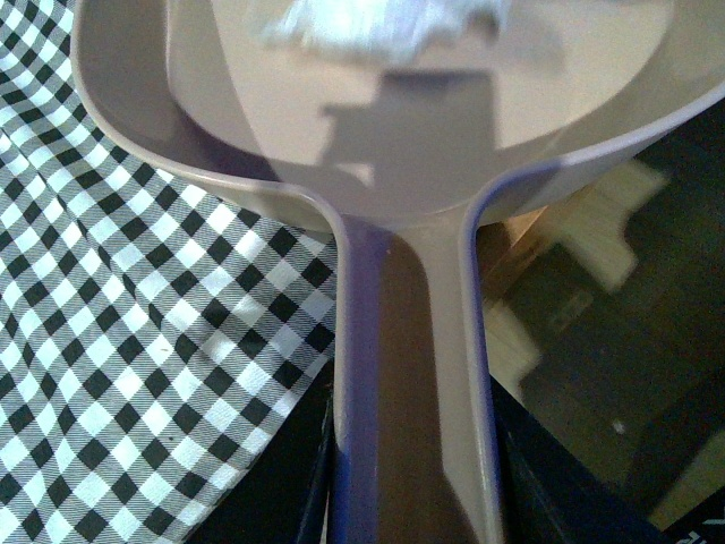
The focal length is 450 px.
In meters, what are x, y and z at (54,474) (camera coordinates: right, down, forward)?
(-0.133, 0.085, 0.194)

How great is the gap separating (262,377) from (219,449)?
0.04 metres

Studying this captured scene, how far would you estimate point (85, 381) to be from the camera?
198 mm

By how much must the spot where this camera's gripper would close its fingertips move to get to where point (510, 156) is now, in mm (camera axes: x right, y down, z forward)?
(45, -66, 63)

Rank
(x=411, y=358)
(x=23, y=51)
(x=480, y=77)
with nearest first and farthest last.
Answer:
(x=411, y=358) < (x=480, y=77) < (x=23, y=51)

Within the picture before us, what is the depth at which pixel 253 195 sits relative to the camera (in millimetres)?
108

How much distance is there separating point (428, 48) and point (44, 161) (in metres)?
0.20

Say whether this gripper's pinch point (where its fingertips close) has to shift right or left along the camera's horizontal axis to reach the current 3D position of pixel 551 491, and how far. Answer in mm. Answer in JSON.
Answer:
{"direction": "right", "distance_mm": 19}

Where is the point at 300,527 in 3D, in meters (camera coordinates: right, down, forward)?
(-0.009, 0.035, 0.062)

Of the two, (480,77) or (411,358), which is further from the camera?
(480,77)

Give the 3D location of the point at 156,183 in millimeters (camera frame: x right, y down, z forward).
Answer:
(-98, -45, 215)

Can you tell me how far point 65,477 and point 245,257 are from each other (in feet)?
0.40

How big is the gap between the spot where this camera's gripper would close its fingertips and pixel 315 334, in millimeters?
93

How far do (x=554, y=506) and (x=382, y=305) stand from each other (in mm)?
52

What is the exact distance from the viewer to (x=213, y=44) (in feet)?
0.64

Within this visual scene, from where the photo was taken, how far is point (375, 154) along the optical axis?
17.4cm

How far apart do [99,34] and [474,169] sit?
0.477 ft

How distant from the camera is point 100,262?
214 mm

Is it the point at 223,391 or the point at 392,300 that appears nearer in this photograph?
the point at 392,300

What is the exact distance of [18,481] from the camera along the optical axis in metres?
0.20

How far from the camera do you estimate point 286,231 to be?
0.19 meters

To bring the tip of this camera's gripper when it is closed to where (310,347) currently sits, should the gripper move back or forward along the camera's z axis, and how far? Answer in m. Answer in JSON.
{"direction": "forward", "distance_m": 0.089}

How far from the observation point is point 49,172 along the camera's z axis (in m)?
0.22

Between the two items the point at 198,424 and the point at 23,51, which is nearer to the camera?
the point at 198,424

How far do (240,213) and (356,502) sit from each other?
0.15m

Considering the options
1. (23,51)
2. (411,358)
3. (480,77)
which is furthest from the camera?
(23,51)

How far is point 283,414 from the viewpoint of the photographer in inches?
7.58
